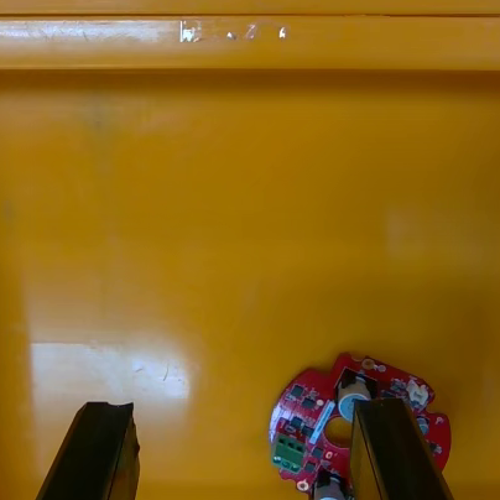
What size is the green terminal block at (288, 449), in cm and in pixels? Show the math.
Physical size: about 1.5 cm
Edge pixels: (284, 468), (291, 437)
Size in the image = sqrt((291 - 284)^2 + (468 - 437)^2) = 32 px
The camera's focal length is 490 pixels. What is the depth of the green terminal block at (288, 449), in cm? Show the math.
Depth = focal length * physical size / size in the image = 490 * 1.5 / 32 = 23.0 cm
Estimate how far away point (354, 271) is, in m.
0.232
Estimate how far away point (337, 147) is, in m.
0.215
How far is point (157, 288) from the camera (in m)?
0.236
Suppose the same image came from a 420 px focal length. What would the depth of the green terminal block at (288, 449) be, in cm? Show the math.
Depth = focal length * physical size / size in the image = 420 * 1.5 / 32 = 19.7 cm
